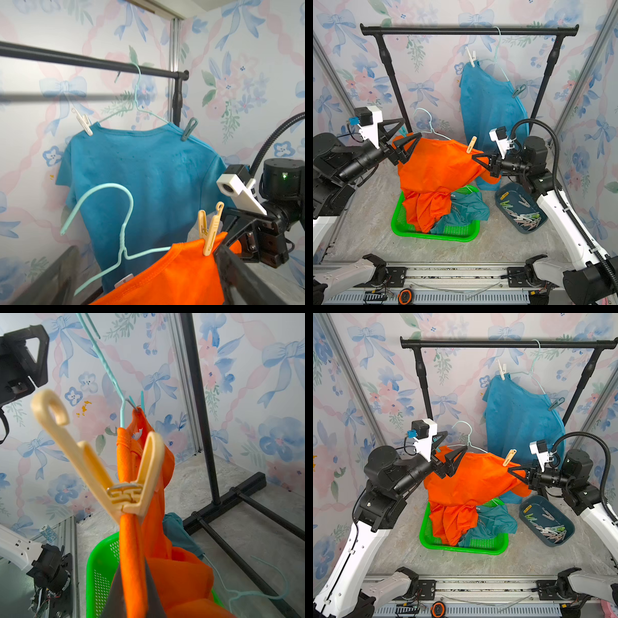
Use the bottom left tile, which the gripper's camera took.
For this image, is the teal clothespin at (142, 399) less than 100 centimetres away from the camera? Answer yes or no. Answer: Yes
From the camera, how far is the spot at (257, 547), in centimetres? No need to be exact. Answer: ~47 centimetres
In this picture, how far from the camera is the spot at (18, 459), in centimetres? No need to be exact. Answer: ~62 centimetres
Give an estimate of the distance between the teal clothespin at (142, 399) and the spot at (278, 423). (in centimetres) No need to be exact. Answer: ~47 centimetres
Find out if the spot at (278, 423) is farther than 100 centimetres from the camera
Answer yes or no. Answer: No
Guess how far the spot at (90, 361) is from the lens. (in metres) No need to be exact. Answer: ~0.60 metres
